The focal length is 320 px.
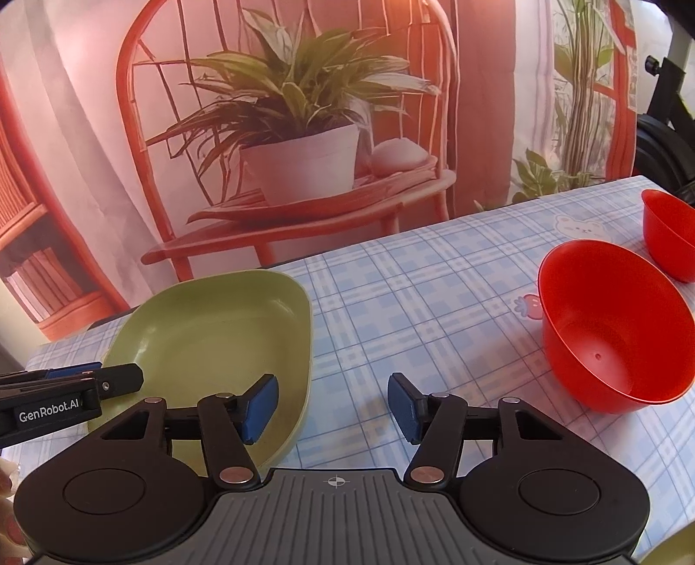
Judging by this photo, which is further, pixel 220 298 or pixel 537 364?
pixel 220 298

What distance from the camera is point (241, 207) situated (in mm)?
396

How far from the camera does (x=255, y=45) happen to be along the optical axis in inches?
10.18

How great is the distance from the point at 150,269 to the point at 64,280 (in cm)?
15.2

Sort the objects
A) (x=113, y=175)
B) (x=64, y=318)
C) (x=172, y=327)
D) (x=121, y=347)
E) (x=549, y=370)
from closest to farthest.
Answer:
(x=549, y=370)
(x=121, y=347)
(x=172, y=327)
(x=113, y=175)
(x=64, y=318)

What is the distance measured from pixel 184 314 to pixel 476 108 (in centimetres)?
44.8

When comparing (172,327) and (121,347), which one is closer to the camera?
(121,347)

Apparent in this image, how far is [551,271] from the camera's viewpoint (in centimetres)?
15.9

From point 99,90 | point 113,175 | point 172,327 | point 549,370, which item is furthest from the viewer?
point 113,175

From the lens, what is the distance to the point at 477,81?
1.105 feet

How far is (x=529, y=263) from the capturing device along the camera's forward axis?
0.227 meters

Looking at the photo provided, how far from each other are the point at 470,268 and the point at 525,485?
0.690 ft

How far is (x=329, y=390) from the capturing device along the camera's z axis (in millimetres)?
181

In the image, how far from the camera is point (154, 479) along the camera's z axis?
1.96 inches

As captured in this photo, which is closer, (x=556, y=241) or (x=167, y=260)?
(x=556, y=241)

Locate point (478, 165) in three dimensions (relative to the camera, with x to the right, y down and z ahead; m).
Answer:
(0.228, -0.214, 0.436)

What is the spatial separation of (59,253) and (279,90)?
377mm

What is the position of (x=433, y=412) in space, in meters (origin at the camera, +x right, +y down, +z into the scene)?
(0.030, 0.032, 0.087)

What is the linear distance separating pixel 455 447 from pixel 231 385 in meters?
0.144

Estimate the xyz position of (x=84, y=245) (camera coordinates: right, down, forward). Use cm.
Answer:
(-34.8, -8.1, 35.6)

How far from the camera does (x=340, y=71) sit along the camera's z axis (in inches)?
11.84

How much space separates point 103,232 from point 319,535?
463 millimetres

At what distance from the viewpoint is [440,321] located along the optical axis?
0.204 m
